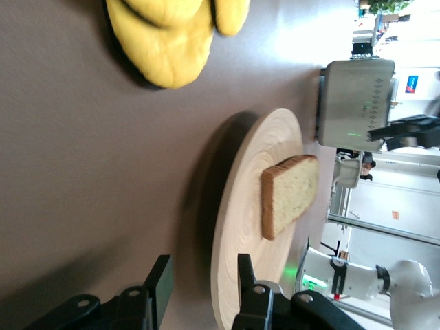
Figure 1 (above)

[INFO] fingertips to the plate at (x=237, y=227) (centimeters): 15.9
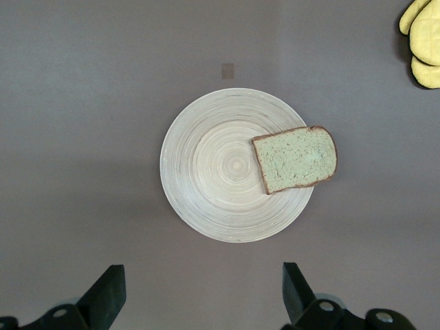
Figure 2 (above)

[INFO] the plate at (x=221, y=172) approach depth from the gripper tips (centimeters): 38.3
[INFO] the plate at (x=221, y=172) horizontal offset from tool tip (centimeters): 0.7 right
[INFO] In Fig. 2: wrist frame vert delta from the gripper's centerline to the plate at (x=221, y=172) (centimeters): 2.0 up
